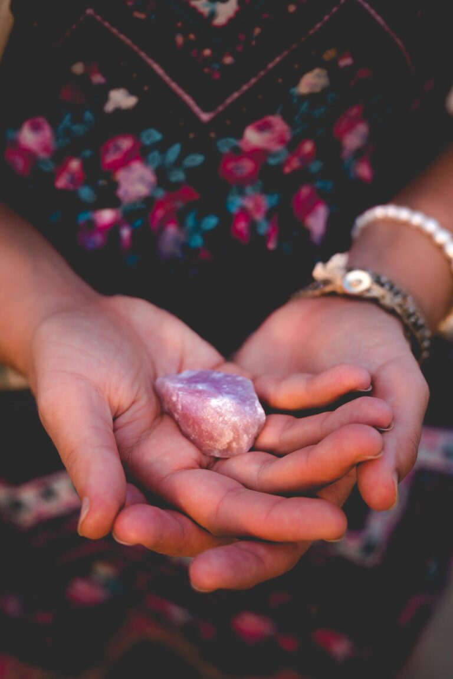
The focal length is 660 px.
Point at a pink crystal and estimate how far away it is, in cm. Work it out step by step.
Position in the image: (214, 409)
Endpoints: (158, 378), (256, 435)
Size in the image = √((256 - 158)² + (435 - 378)²) = 113 px
Physical size ≈ 4.7 cm
Depth = focal length · physical size / size in the image = 660 · 4.7 / 113 = 27.5 cm
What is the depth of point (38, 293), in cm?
31.0
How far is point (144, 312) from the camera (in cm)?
32.4
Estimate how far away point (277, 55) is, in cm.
28.9
